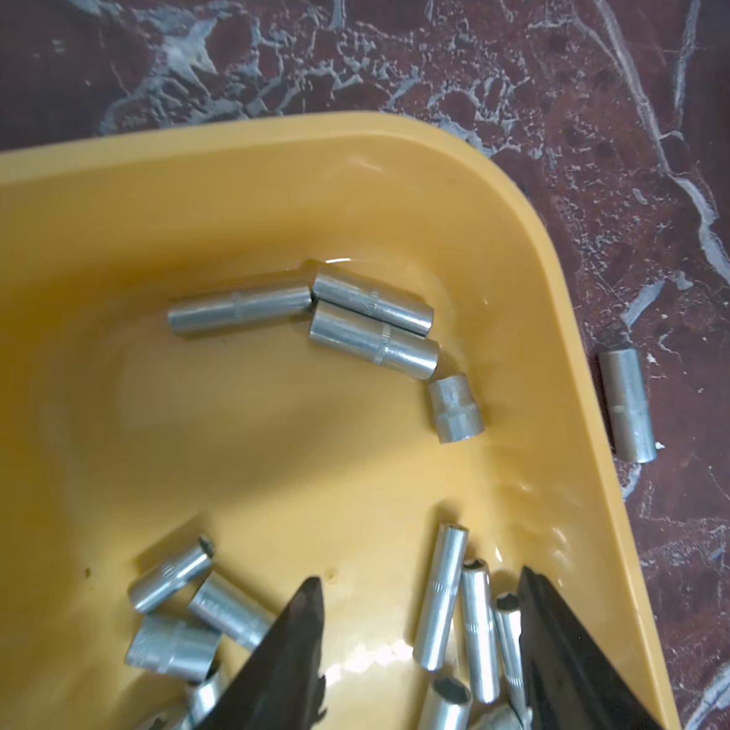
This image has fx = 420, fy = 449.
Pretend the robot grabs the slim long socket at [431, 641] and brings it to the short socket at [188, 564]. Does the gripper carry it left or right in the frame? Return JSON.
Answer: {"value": "left"}
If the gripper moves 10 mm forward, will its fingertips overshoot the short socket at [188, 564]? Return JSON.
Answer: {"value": false}
